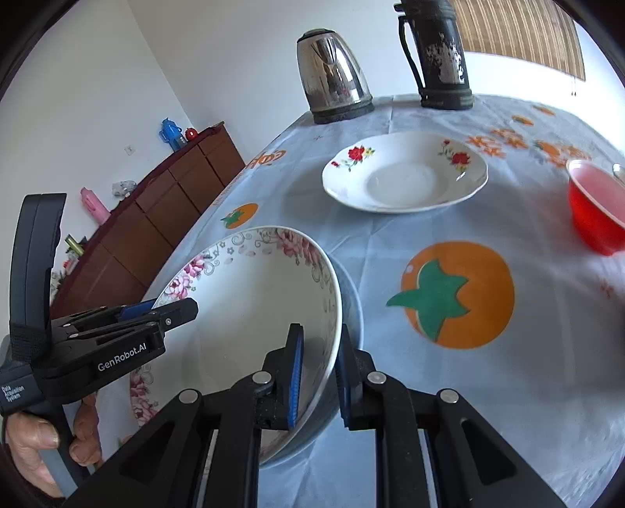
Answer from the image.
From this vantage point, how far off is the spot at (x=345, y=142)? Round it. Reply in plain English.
The spot at (x=345, y=142) has a depth from the camera of 0.4 m.
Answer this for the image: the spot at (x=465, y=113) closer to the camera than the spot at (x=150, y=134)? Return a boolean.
True
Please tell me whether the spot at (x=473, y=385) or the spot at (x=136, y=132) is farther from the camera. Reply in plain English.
In this photo, of the spot at (x=473, y=385) and the spot at (x=136, y=132), the more distant one is the spot at (x=136, y=132).
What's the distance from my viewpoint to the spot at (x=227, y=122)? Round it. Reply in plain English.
Measured from the camera, the spot at (x=227, y=122) is 2.0 m away.
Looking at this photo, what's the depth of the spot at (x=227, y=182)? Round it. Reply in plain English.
Looking through the camera, the spot at (x=227, y=182) is about 2.2 m away.
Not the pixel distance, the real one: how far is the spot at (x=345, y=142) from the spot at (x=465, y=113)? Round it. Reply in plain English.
A string stretched from the spot at (x=345, y=142) to the spot at (x=465, y=113) would measure 0.3 m.
